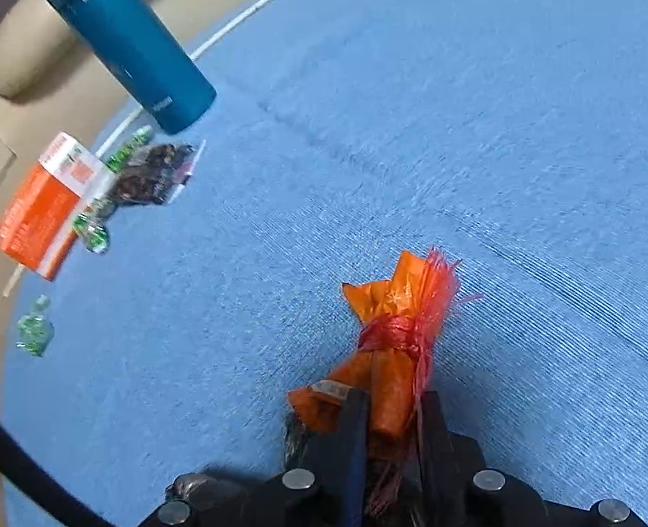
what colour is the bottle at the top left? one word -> Teal
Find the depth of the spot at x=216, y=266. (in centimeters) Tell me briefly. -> The camera depth at the spot at x=216, y=266 is 21.7 centimeters.
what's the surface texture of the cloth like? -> It has a fine ribbed, slightly fuzzy texture with some creases.
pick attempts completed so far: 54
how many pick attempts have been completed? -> 54 pick attempts have been completed so far.
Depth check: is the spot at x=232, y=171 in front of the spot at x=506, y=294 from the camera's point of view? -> no
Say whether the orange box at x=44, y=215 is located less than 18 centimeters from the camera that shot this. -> no
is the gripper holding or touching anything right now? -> Yes, it has a crinkled orange wrapped bundle tied with red stringy material between its jaws.
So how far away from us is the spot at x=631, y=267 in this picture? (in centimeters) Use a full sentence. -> Relative to the camera, the spot at x=631, y=267 sits at a depth of 12.3 centimeters.
